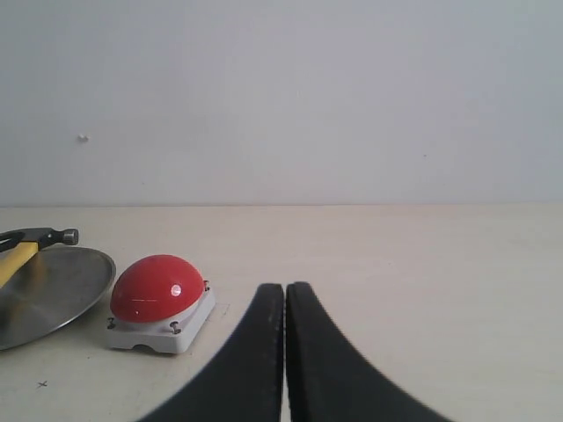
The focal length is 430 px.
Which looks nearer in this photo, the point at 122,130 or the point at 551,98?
the point at 551,98

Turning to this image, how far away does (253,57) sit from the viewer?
25.05 inches

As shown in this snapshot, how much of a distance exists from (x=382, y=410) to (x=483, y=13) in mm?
616

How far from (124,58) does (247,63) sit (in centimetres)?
19.5

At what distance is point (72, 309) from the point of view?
1.640 feet

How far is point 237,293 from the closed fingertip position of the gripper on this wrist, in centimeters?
39.6

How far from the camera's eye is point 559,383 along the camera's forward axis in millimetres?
354

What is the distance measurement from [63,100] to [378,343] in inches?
24.48

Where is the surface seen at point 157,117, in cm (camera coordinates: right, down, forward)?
(-19.7, -12.5, 70.3)

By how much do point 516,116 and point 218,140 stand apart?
437 millimetres

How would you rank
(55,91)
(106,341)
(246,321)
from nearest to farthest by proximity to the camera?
(246,321), (106,341), (55,91)

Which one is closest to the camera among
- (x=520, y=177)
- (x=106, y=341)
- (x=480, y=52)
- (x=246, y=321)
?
(x=246, y=321)

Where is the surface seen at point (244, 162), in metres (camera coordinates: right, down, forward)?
(-0.058, -0.053, 0.707)

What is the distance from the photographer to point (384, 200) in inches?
27.17

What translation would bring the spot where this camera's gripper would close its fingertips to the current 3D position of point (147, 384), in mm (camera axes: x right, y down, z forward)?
(-119, 136, 269)

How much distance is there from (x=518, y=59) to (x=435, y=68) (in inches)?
4.05

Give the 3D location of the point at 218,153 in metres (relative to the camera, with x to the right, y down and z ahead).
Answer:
(-0.100, -0.067, 0.709)

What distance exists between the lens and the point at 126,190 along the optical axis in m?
0.77

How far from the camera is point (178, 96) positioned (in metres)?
0.68

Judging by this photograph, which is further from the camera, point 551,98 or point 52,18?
point 52,18

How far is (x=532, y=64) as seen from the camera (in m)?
0.58

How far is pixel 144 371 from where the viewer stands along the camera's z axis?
1.325ft

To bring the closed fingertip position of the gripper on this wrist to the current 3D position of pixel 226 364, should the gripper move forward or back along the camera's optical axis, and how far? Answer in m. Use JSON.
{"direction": "back", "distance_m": 0.043}

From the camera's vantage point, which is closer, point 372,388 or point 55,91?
point 372,388

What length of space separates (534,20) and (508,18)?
31 millimetres

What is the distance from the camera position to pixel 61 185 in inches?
31.22

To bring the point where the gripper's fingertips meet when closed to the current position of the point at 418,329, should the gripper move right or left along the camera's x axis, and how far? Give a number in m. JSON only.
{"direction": "right", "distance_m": 0.133}
